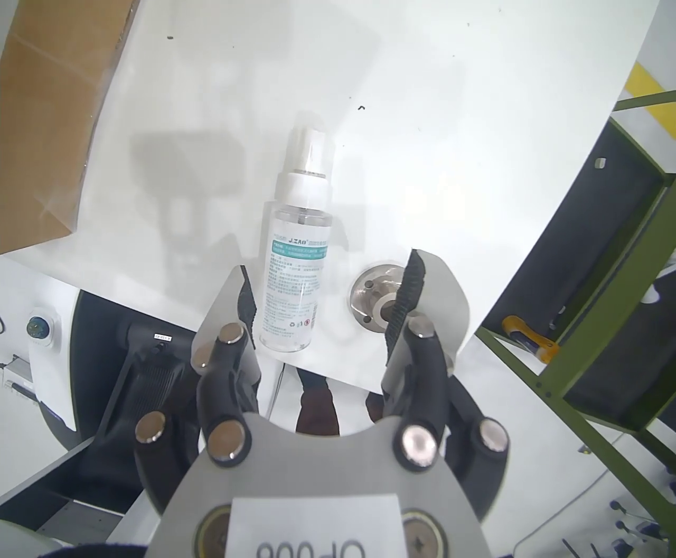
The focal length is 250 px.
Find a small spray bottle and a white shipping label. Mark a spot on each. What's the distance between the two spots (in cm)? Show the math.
Small spray bottle: pixel (301, 221), depth ≈ 15.6 cm
White shipping label: pixel (297, 249), depth ≈ 15.8 cm
Difference across the image ≈ 1.7 cm
Depth difference = 15.8 − 15.6 = 0.2 cm
Total distance = √(difference across the image² + depth difference²) = √(1.7² + 0.2²) = 1.7 cm
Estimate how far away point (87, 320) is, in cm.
52.6
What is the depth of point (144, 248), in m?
0.189
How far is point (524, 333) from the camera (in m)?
0.735
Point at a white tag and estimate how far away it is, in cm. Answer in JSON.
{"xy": [350, 526], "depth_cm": 4.4}
